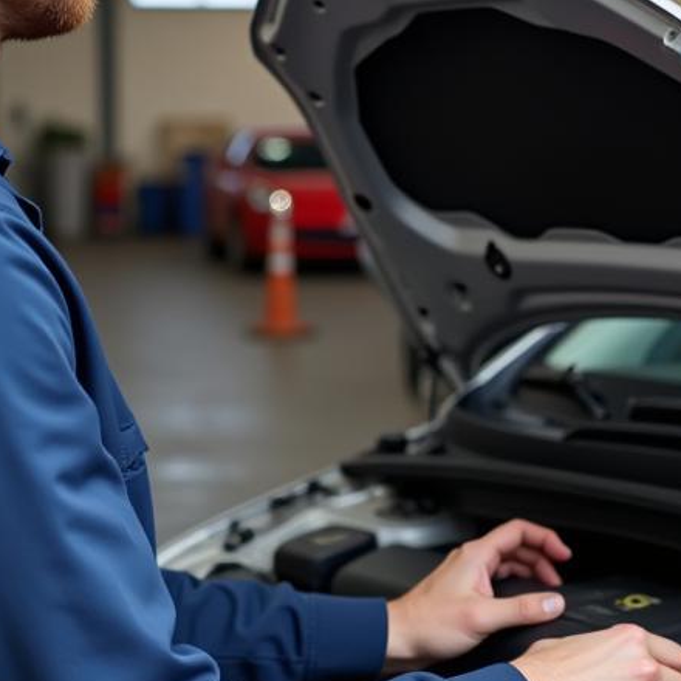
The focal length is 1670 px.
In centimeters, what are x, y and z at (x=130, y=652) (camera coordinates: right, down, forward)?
(-14, 21, 111)

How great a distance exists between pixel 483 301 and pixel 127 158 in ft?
59.6

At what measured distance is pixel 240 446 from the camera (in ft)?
22.6

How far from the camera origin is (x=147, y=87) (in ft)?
66.5

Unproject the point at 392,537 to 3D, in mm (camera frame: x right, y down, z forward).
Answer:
(71, 268, 2293)

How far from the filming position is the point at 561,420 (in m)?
2.42

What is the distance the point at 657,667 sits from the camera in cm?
155

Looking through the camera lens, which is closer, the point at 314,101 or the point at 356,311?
the point at 314,101

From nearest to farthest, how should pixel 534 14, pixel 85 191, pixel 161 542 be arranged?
pixel 534 14
pixel 161 542
pixel 85 191

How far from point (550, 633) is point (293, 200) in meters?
11.7

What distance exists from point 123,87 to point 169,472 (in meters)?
14.5

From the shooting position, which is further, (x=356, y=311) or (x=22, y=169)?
(x=22, y=169)

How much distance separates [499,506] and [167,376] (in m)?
6.64

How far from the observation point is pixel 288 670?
1720mm

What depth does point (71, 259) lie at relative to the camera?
1571 cm

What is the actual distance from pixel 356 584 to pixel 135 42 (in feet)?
61.4

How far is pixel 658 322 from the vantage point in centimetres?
289

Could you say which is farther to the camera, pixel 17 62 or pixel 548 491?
pixel 17 62

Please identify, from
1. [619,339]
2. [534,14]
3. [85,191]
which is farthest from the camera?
[85,191]

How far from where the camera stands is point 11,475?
1067mm

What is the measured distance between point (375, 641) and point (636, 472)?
511 mm

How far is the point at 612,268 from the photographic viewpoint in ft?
7.15

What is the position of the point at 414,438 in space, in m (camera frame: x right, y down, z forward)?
(0.11, 0.15, 2.55)
